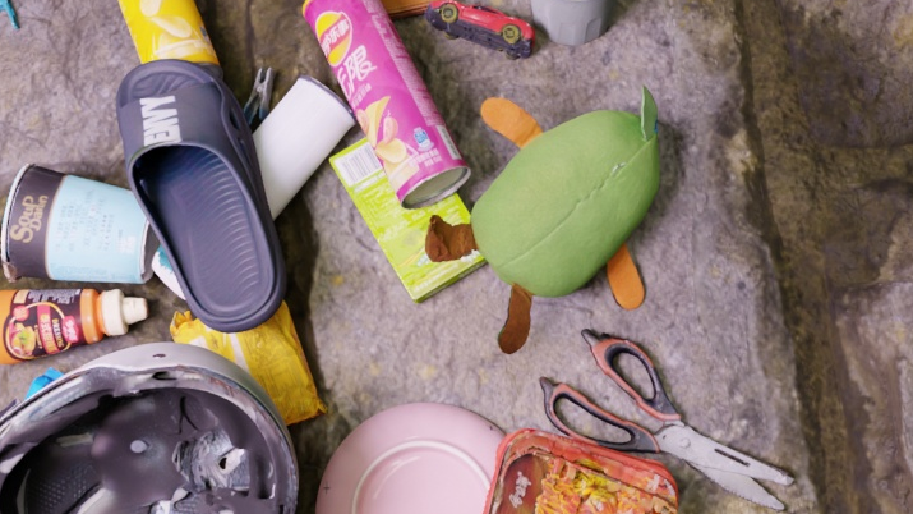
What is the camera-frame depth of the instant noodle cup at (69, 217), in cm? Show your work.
Edge pixels: (0, 244), (157, 244)
Real span parallel to the image plane ≈ 14.1 cm
Span in the image = 157 - 0 = 157 px
Focal length ≈ 1170 px
Depth = focal length · real span / span in the image = 1170 · 14.1 / 157 = 105.1 cm
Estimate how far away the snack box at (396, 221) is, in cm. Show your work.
Edge pixels: (363, 138), (452, 284)
Real span parallel to the image plane ≈ 15.4 cm
Span in the image = √((452 - 363)² + (284 - 138)²) = 171 px
Depth = focal length · real span / span in the image = 1170 · 15.4 / 171 = 105.4 cm
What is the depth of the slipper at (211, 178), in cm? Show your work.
Edge pixels: (165, 60), (234, 333)
Real span parallel to the image plane ≈ 23.7 cm
Span in the image = √((234 - 165)² + (333 - 60)²) = 282 px
Depth = focal length · real span / span in the image = 1170 · 23.7 / 282 = 98.3 cm
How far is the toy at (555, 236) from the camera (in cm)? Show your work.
Edge pixels: (508, 99), (508, 353)
Real span parallel to the image plane ≈ 22.0 cm
Span in the image = 353 - 99 = 254 px
Depth = focal length · real span / span in the image = 1170 · 22.0 / 254 = 101.3 cm
